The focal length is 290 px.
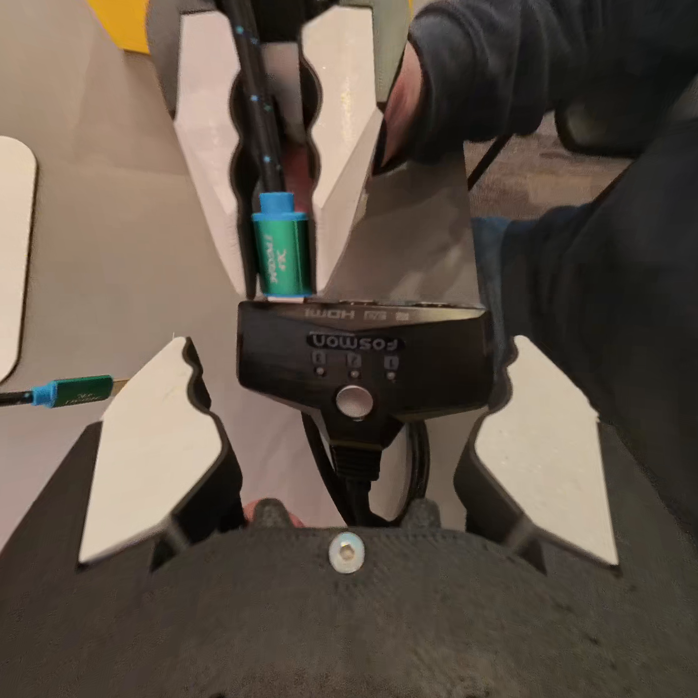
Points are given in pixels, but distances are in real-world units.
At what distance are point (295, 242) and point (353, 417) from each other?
6.4 centimetres

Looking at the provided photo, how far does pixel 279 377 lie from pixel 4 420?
275 mm

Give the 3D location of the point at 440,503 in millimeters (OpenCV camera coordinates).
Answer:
(81, 137, 260)

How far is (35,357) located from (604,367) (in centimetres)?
47.6

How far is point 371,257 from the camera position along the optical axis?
29.1 centimetres

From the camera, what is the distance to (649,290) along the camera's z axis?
0.717 feet

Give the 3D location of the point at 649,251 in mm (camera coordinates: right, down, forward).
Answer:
(225, -73, 220)

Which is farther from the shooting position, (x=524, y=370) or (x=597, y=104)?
(x=597, y=104)

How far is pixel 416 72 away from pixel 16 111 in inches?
14.37

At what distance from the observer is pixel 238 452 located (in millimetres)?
247

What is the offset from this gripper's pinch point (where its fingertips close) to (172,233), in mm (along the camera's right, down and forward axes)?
(-163, -96, 127)

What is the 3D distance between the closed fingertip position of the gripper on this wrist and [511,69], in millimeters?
247

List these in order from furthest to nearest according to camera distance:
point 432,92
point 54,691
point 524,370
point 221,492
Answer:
1. point 432,92
2. point 524,370
3. point 221,492
4. point 54,691

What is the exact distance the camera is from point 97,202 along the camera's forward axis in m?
0.266

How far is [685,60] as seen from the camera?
0.789 feet

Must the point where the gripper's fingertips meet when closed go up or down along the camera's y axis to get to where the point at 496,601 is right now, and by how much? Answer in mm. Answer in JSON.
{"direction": "down", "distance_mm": 48}

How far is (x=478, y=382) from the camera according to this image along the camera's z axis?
9.9cm

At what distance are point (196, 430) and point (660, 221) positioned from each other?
0.327 meters

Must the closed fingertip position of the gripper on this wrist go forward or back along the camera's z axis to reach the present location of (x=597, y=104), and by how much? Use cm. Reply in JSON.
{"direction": "forward", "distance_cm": 12.9}

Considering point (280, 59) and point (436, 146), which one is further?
point (436, 146)

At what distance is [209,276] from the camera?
0.879 ft

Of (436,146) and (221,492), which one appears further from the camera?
(436,146)

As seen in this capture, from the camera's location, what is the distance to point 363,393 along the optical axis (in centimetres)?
10.4

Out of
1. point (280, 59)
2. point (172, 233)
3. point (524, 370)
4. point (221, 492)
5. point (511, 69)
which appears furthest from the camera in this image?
point (172, 233)

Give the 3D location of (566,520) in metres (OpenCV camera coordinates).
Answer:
(0.042, 0.033, 0.057)

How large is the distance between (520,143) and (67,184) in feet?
4.966

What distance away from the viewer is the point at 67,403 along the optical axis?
0.164 metres
